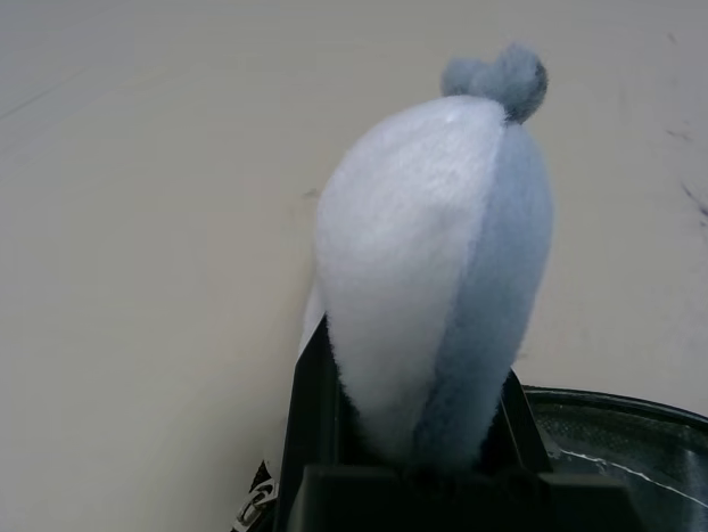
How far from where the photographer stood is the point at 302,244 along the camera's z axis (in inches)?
8.42

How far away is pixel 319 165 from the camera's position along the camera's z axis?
24.5cm

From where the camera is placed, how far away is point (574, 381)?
15.9 centimetres

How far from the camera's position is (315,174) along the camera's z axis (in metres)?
0.241

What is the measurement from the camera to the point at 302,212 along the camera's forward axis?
0.226 metres

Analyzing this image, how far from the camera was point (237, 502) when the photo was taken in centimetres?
14.9

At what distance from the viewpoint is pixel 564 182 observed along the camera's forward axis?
0.715 ft

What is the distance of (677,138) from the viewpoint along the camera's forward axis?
0.731 ft
